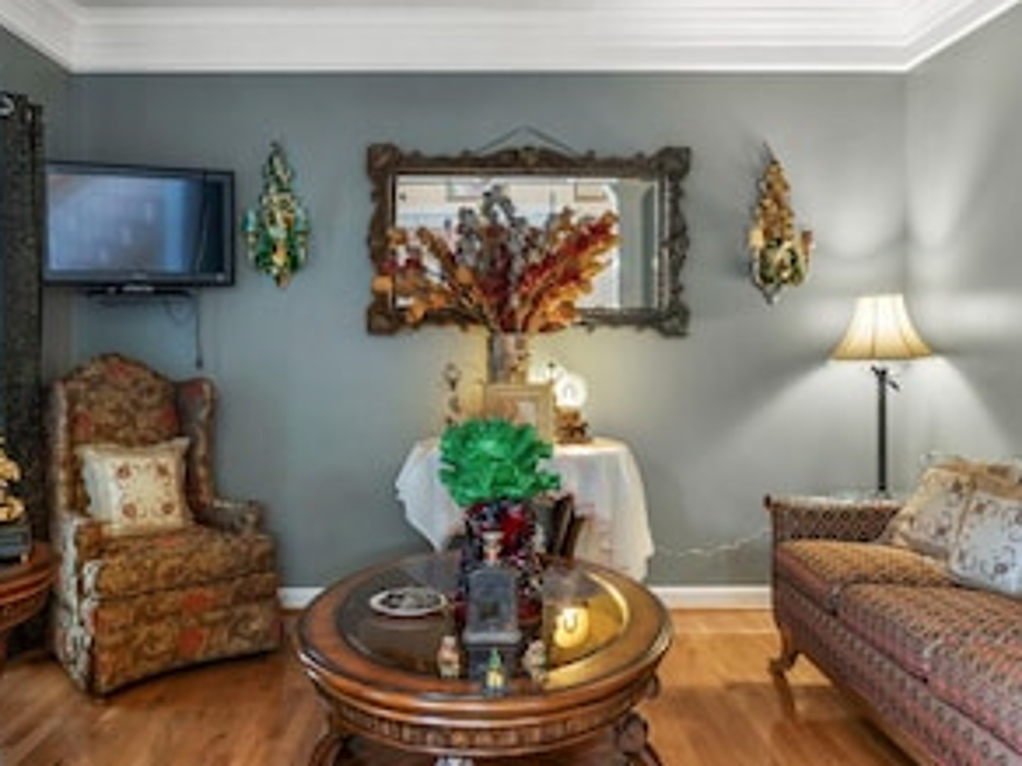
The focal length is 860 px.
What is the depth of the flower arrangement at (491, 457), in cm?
216.0
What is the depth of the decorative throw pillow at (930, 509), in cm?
303.7
